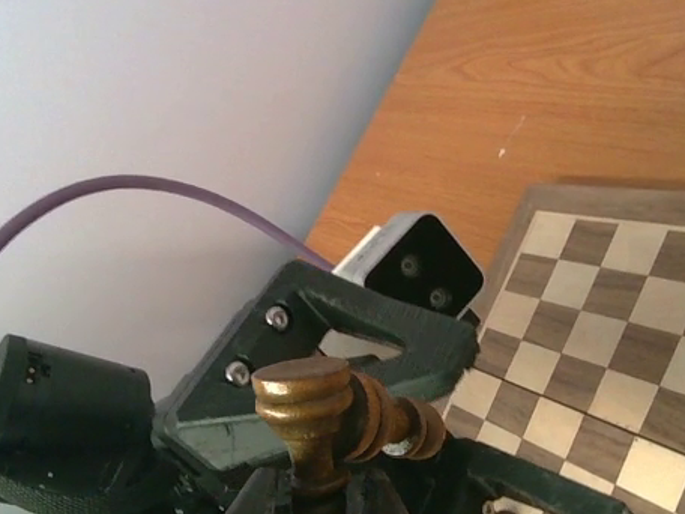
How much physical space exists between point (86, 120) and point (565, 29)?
1.529ft

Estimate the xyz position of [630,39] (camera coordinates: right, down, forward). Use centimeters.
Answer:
(21.9, -16.5, 46.7)

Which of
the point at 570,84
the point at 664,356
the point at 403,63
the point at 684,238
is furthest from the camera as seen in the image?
the point at 403,63

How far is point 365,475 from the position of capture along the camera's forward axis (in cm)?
8.3

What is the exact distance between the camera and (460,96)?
593 millimetres

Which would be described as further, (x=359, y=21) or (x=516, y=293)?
(x=359, y=21)

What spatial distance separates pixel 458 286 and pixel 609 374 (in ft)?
0.539

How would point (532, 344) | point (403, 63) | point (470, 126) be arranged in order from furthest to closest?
point (403, 63) → point (470, 126) → point (532, 344)

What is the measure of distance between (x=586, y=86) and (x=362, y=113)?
0.330 metres

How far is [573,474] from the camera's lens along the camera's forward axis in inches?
12.94

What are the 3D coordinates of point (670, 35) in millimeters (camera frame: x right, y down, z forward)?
(236, -159, 441)

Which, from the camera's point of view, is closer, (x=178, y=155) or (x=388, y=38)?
(x=178, y=155)

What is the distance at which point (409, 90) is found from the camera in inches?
26.24

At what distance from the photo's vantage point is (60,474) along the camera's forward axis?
200 millimetres

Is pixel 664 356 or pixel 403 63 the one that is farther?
pixel 403 63

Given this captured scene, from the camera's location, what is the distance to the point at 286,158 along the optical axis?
722mm

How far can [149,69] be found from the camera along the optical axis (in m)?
0.622

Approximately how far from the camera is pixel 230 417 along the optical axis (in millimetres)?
147

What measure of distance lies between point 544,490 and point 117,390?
160mm

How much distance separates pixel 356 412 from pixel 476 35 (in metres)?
0.593

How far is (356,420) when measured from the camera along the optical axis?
9.6cm

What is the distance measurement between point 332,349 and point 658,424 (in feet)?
0.702

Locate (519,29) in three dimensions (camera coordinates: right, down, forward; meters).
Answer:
(0.165, -0.213, 0.571)
